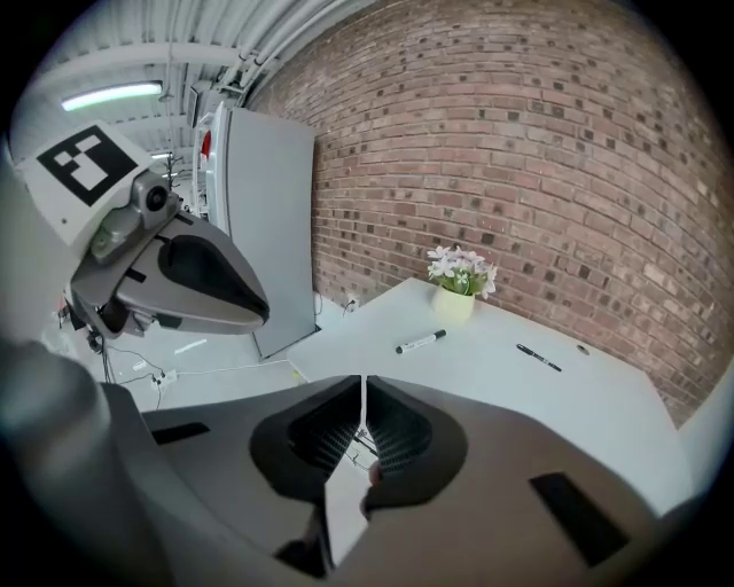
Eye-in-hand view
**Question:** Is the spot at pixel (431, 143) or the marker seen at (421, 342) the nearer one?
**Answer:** marker seen at (421, 342)

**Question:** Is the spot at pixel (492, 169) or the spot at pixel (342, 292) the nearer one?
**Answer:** spot at pixel (492, 169)

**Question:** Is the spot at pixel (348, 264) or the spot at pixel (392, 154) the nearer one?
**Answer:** spot at pixel (392, 154)

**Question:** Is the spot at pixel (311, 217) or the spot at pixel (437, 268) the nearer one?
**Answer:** spot at pixel (437, 268)

